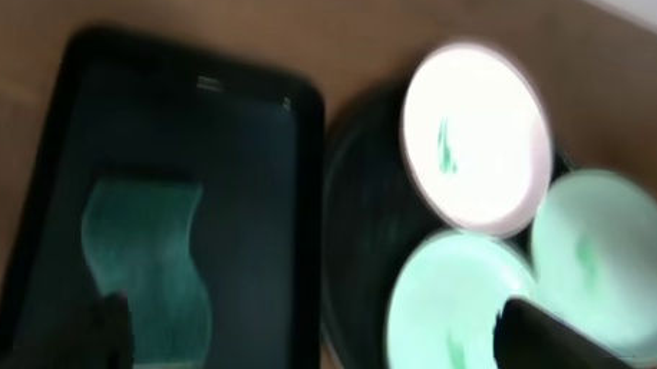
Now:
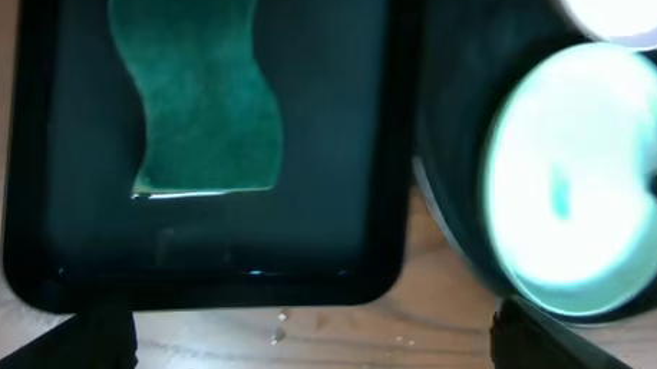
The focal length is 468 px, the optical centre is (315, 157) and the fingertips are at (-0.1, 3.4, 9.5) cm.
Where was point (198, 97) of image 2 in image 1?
[145, 290]
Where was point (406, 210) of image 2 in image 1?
out of view
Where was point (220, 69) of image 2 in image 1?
[163, 267]
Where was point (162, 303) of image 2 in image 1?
out of view
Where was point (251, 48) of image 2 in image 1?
[189, 249]
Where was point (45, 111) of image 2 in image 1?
[19, 306]
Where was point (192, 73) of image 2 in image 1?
[143, 272]
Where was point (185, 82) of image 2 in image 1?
[137, 279]
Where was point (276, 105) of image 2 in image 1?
[207, 293]
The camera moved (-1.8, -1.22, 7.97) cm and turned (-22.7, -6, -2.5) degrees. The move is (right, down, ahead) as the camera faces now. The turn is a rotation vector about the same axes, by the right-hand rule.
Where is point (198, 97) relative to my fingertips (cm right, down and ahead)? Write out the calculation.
Same point in image 1: (145, 290)
Lens distortion: small
Corrected for the turn = (145, 290) rotated by (22.7, 6, 2.5) degrees = (202, 94)
Shift in x = 202 - 198 = 4 px, too small to triangulate
Depth ≈ 22.0 cm
Right of the camera = (x - centre x) * depth / focal length = (198 - 315) * 22.0 / 468 = -5.5 cm
Down from the camera = (y - centre y) * depth / focal length = (97 - 157) * 22.0 / 468 = -2.8 cm
Offset = (right, down, depth) - fingertips = (-5.5, -2.8, 22.0) - (-0.1, 3.4, 9.5) = (-5.4, -6.2, 12.5) cm
Is that point where the fingertips would close? no
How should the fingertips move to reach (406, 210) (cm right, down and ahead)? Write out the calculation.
Same point in image 1: out of view, so can't triangulate
Depth ≈ 25.7 cm
Right of the camera = (x - centre x) * depth / focal length = (406 - 315) * 25.7 / 468 = 5.0 cm
Down from the camera = (y - centre y) * depth / focal length = (210 - 157) * 25.7 / 468 = 2.9 cm
Offset = (right, down, depth) - fingertips = (5.0, 2.9, 25.7) - (-0.1, 3.4, 9.5) = (5.1, -0.5, 16.2) cm
Is that point where the fingertips would close? no
